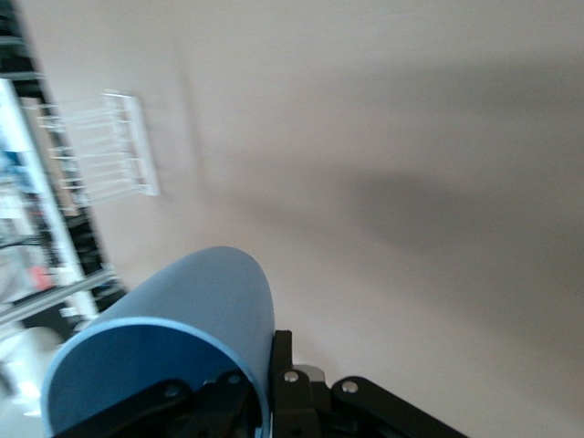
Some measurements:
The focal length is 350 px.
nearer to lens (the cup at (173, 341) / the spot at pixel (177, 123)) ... The cup at (173, 341).
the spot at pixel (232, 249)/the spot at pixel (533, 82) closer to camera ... The spot at pixel (232, 249).
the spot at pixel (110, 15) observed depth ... 708 millimeters.
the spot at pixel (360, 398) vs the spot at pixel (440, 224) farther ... The spot at pixel (440, 224).
